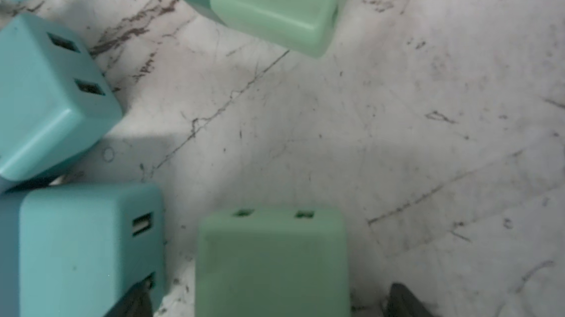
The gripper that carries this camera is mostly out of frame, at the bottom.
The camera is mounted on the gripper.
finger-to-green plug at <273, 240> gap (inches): 0.9
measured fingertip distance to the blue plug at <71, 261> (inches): 2.2
